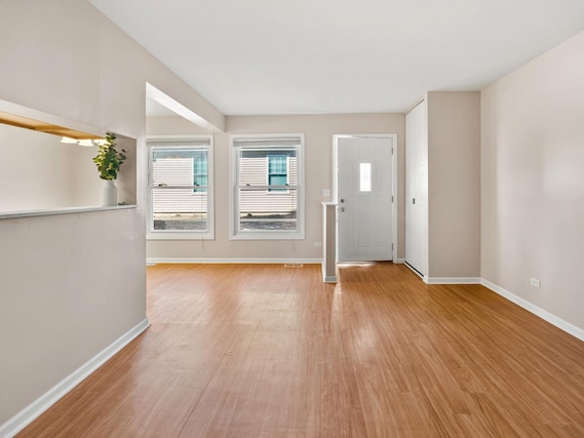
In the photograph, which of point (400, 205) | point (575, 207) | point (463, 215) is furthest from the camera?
point (400, 205)

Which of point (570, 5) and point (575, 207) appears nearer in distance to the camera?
point (570, 5)

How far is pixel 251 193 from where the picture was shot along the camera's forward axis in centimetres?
652

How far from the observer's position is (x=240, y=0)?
8.46 feet

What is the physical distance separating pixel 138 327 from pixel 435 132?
4216mm

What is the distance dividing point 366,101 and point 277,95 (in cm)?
133

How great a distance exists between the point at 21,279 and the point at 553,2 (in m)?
3.81

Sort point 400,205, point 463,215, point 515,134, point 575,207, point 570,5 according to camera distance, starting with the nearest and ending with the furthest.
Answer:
point 570,5 → point 575,207 → point 515,134 → point 463,215 → point 400,205

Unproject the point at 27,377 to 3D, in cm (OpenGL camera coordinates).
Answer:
(-140, -84, -196)

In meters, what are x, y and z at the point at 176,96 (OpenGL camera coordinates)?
(-1.30, 1.37, -4.15)

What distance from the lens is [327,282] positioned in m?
4.98

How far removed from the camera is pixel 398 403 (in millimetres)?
2082

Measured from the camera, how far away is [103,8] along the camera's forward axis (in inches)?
104

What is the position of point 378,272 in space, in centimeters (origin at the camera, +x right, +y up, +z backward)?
(132, -82, -565)

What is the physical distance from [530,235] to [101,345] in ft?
13.3

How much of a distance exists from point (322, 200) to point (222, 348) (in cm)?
387

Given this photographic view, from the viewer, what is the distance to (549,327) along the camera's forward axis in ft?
10.8

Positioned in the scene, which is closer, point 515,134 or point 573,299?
point 573,299

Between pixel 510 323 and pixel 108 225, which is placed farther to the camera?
pixel 510 323

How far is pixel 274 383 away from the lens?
2.32 m

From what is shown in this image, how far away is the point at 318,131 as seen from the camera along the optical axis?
631 centimetres

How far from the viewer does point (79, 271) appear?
242 centimetres

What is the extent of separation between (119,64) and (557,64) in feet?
12.5
